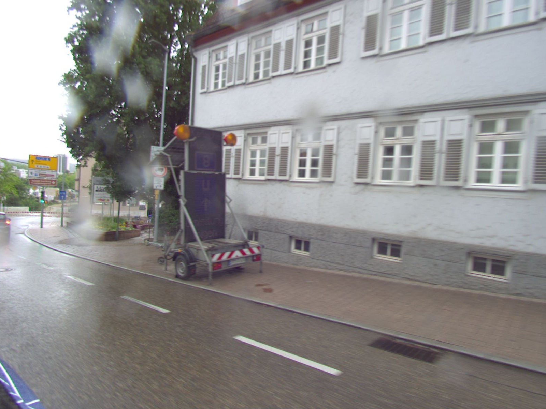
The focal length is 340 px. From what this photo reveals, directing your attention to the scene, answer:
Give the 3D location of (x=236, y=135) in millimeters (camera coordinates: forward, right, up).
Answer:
(8975, -954, 1760)

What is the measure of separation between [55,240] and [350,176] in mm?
16235

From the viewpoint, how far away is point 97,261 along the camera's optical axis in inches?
419

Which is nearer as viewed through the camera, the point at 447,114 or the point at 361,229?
the point at 447,114

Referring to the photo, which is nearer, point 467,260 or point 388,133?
point 467,260

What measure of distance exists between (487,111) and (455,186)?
1.50 metres

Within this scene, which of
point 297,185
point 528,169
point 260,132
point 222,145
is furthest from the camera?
point 260,132

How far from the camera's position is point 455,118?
6.78m

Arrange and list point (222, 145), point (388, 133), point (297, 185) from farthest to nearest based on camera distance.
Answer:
1. point (297, 185)
2. point (222, 145)
3. point (388, 133)

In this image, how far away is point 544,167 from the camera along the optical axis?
5.85 m

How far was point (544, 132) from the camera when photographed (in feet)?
19.2

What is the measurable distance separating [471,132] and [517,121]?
2.65 ft

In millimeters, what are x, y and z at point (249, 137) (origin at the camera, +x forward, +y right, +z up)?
(10658, -733, 2036)

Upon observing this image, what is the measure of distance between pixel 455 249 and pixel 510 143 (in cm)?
220

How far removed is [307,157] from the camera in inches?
364

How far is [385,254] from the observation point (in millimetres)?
7839

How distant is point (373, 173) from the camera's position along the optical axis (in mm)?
7857

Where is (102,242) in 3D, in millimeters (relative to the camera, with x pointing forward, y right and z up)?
(17083, -8550, -1832)

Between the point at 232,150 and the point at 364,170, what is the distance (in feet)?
15.0

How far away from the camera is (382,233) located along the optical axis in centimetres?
774

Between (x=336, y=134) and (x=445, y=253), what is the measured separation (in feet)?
11.9

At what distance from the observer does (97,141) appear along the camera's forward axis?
16009 mm

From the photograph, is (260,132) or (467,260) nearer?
(467,260)
